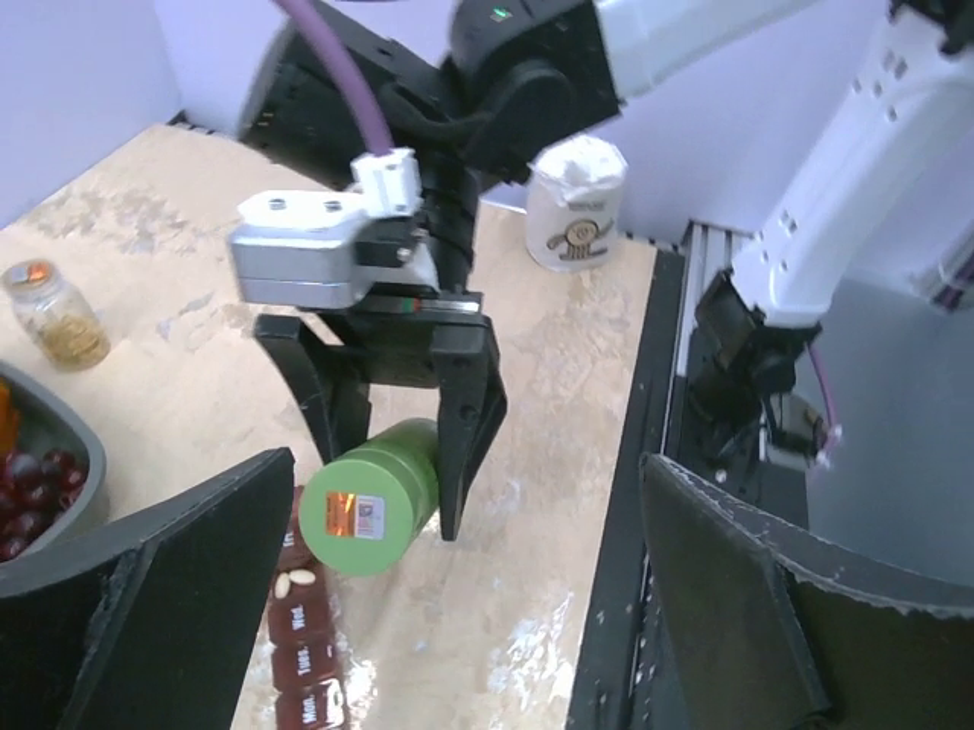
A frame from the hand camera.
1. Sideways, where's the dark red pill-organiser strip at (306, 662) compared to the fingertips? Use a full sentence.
The TCP must translate sideways to align with the dark red pill-organiser strip at (306, 662), by 11.3cm left.
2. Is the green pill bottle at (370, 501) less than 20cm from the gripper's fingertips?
Yes
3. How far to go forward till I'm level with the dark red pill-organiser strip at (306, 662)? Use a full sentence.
The forward distance from the fingertips along the approach axis to the dark red pill-organiser strip at (306, 662) is 3.2cm.
